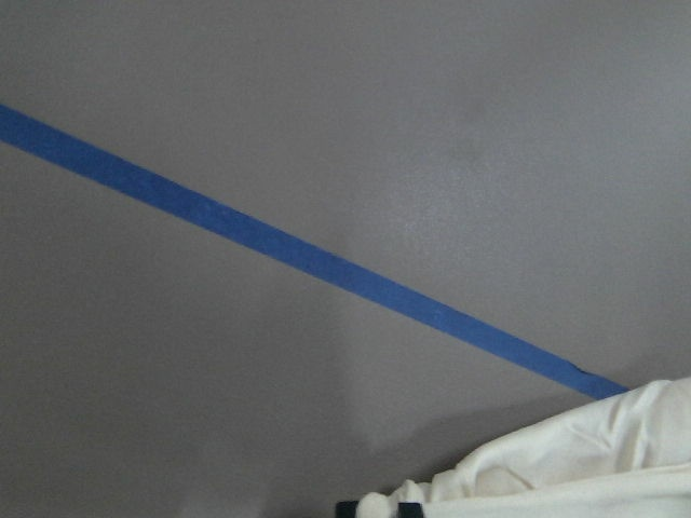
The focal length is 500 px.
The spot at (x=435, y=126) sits 198 mm from the camera.
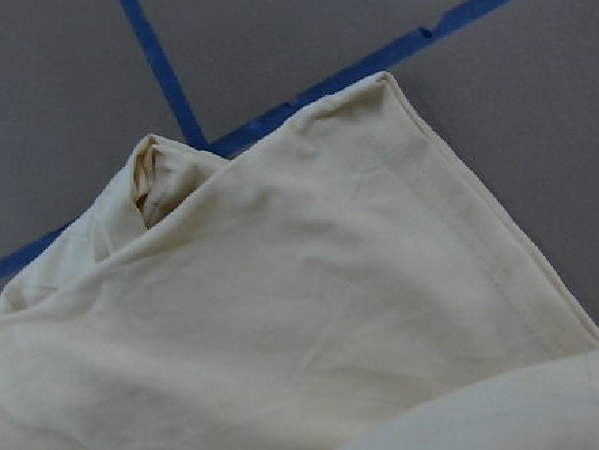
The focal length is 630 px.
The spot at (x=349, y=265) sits 301 mm from the camera.
